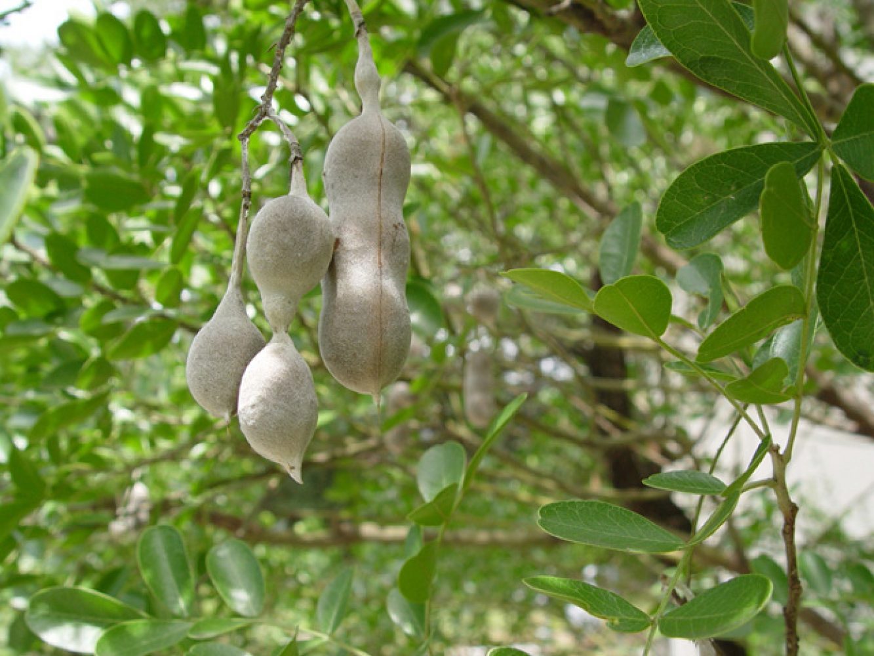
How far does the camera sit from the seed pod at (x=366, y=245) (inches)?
approximately 12.4 inches
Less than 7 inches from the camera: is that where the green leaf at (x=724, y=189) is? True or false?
false
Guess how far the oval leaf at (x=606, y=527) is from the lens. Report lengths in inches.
approximately 12.3 inches
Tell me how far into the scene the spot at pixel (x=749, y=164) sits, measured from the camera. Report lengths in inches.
approximately 11.6 inches
